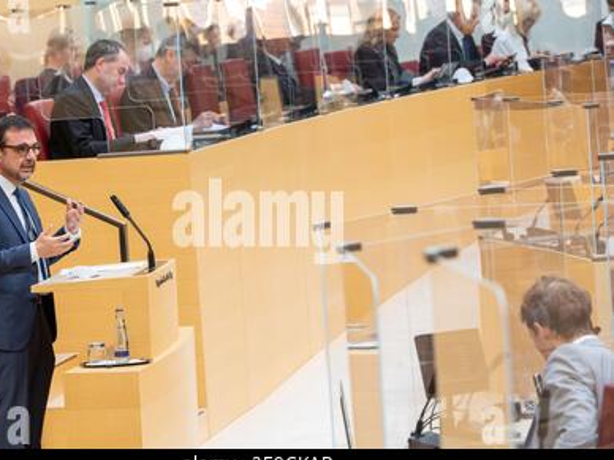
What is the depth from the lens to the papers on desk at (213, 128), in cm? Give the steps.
Edges: (203, 128), (228, 128)
True span across the view: about 12.6 cm
Apparent span = 228 - 203 = 25 px
Focal length: about 2750 px
Depth = focal length * true span / apparent span = 2750 * 12.6 / 25 = 1386.0 cm
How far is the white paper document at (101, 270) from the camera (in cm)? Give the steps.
Edges: (56, 274), (147, 267)
True span across the view: about 36.7 cm
Apparent span = sqrt((147 - 56)^2 + (274 - 267)^2) = 91 px
Depth = focal length * true span / apparent span = 2750 * 36.7 / 91 = 1109.1 cm
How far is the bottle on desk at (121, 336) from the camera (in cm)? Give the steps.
Edges: (121, 307), (121, 359)
True span across the view: about 20.1 cm
Apparent span = 359 - 307 = 52 px
Depth = focal length * true span / apparent span = 2750 * 20.1 / 52 = 1063.0 cm
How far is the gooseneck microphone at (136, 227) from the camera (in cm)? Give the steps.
Edges: (114, 194), (155, 269)
True span across the view: about 34.3 cm
Apparent span = sqrt((155 - 114)^2 + (269 - 194)^2) = 85 px
Depth = focal length * true span / apparent span = 2750 * 34.3 / 85 = 1109.7 cm
